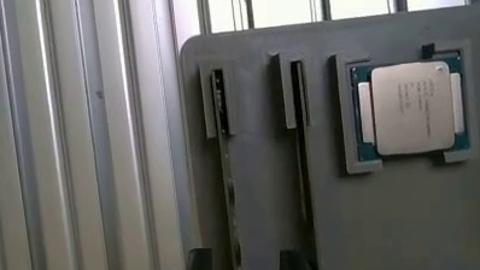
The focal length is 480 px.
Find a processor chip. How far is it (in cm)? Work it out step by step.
Location: (414, 104)
Endpoints: (409, 62), (417, 152)
Size in the image = √((417 - 409)² + (152 - 62)²) = 90 px
Physical size ≈ 4.3 cm
Distance = focal length · physical size / size in the image = 480 · 4.3 / 90 = 22.9 cm
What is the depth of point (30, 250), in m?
0.249
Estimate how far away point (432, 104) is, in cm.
22.2
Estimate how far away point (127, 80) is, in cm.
24.5
